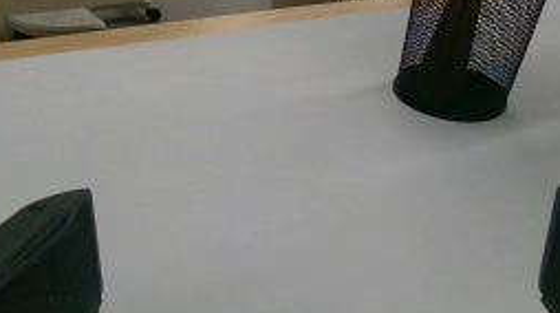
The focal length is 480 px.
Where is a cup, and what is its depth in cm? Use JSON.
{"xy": [475, 9], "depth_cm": 28.8}
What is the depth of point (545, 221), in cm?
25.0
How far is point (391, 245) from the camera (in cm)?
23.2
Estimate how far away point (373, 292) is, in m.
0.209
